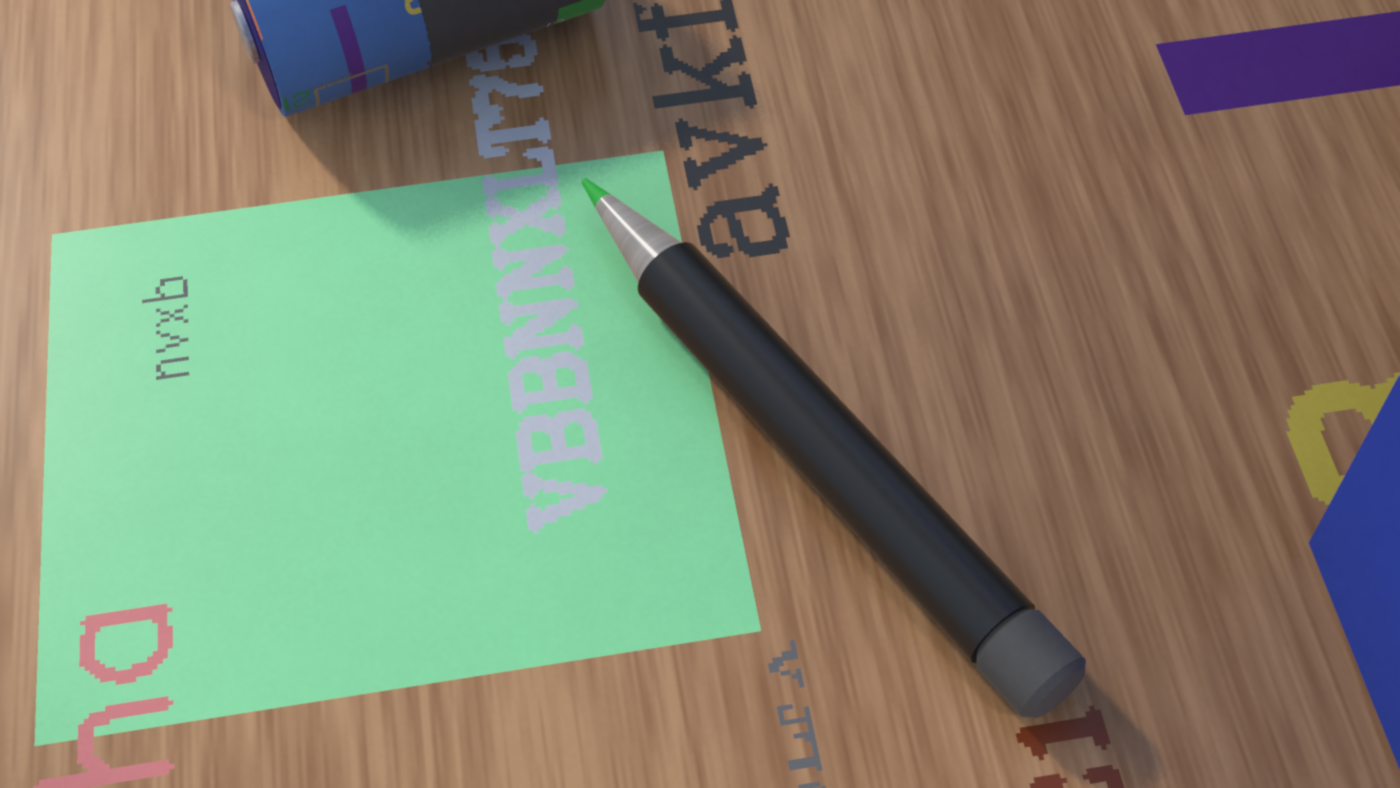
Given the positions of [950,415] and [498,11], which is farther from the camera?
[498,11]

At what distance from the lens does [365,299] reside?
0.828ft

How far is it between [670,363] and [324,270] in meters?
0.051

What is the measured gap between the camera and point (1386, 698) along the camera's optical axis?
21.3 cm

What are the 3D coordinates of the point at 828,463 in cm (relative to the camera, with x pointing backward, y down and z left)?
(-22.7, 0.9, -1.6)

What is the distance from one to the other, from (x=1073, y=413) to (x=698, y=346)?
0.163ft

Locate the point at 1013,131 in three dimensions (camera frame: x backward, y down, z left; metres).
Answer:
(-0.267, -0.038, -0.045)

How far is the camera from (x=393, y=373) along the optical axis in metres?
0.246

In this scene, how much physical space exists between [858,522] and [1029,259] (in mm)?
52

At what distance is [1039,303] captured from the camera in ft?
0.821

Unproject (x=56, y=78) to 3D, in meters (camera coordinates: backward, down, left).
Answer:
(-0.276, -0.047, 0.096)

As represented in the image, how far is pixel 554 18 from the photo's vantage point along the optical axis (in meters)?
0.270

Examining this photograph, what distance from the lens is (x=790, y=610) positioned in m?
0.225

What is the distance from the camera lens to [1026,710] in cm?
21.2

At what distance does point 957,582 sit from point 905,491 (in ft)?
0.044

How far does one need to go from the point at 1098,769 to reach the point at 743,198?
0.310ft

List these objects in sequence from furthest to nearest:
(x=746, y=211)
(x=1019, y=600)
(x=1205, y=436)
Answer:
1. (x=746, y=211)
2. (x=1205, y=436)
3. (x=1019, y=600)

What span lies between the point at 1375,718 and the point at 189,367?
0.156 m

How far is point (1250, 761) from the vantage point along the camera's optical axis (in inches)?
8.42

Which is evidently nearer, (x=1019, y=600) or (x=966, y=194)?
(x=1019, y=600)

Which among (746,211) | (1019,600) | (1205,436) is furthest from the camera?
(746,211)

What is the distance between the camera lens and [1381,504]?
0.206 m
